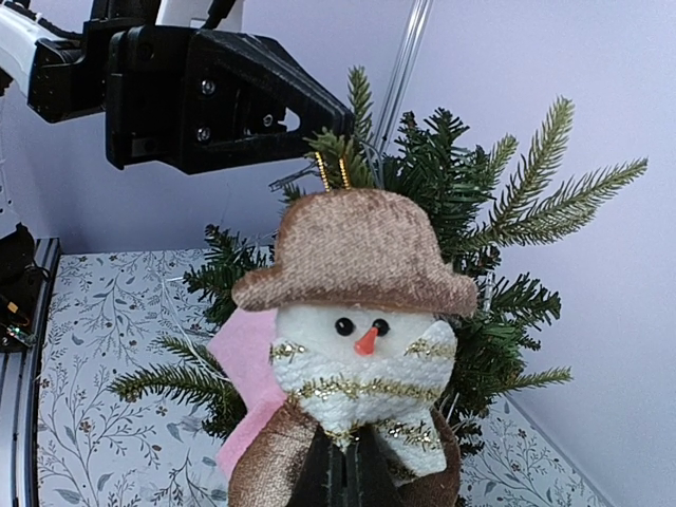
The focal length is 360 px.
Q1. What is the distance between the camera and the point at (630, 355) in cm?
A1. The depth is 40.6 cm.

Q2. The point at (340, 205) or the point at (145, 488): which one is farther away from the camera?
A2. I'd go with the point at (145, 488).

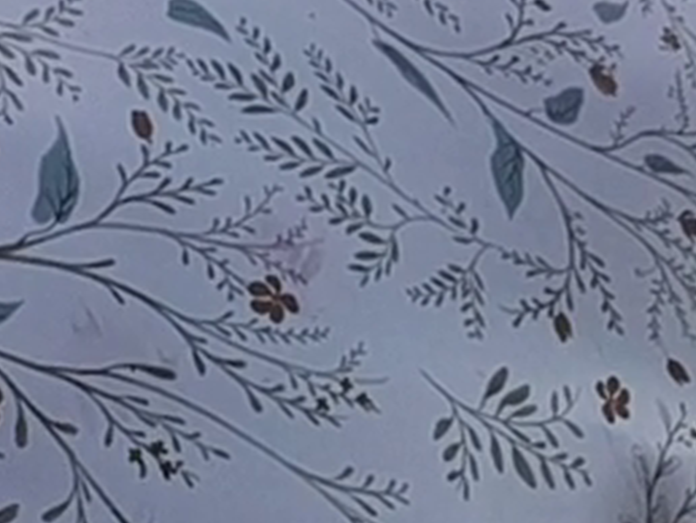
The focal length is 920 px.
Q3. What is the distance between the camera and the point at (300, 300) in cm?
A3. The depth is 26.5 cm.

Q4. The point at (675, 111) or the point at (451, 497): which one is farther away from the camera?
A4. I'd go with the point at (675, 111).

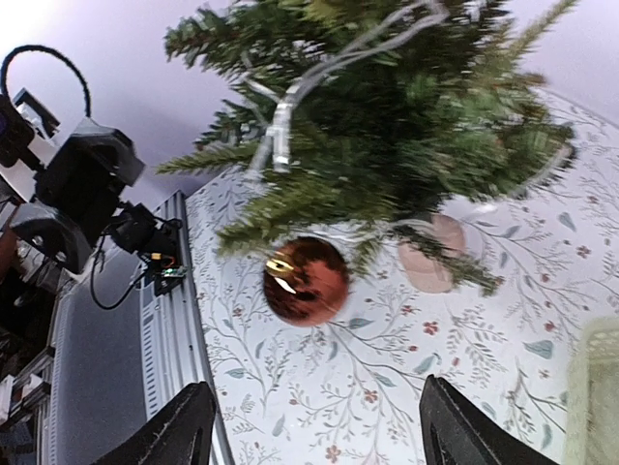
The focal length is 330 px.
Q5. What is the distance between the camera and the point at (224, 222) in cm?
A5. The depth is 61.6 cm.

Q6. The point at (161, 129) or the point at (70, 263): which one is farther away from the camera?
A6. I'd go with the point at (161, 129).

